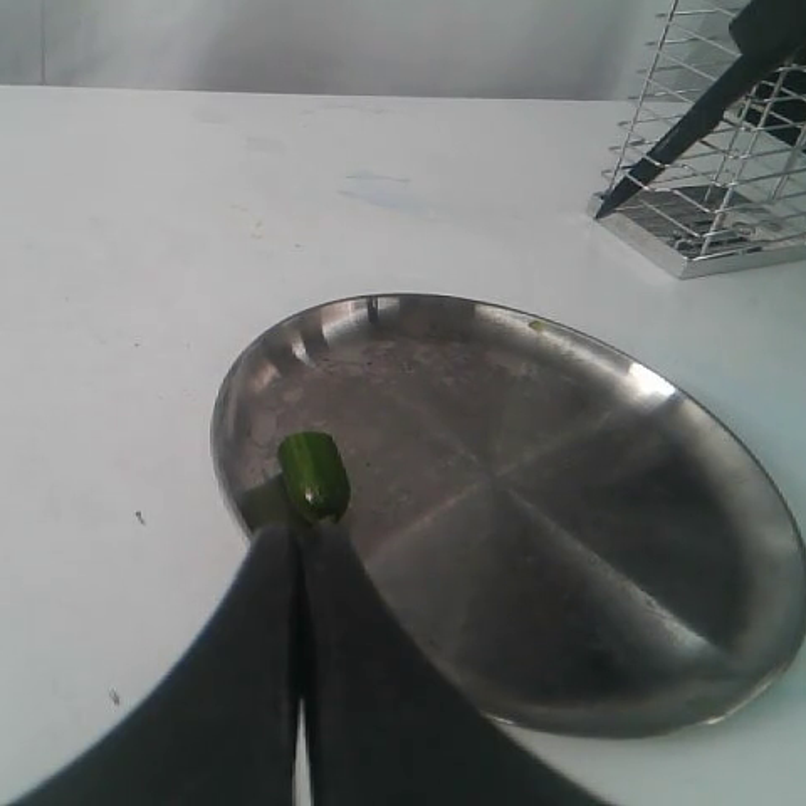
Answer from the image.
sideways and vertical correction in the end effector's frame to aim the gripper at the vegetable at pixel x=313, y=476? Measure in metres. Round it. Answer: 0.01 m right, 0.08 m down
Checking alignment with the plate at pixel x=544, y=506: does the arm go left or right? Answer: right
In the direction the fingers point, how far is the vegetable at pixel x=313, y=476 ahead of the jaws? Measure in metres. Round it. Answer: 0.19 m
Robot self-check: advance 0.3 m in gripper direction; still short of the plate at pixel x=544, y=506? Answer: no
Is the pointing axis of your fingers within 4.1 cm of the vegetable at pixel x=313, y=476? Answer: no
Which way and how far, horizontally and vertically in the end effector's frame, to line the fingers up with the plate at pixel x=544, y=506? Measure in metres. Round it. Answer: 0.11 m right, 0.11 m down
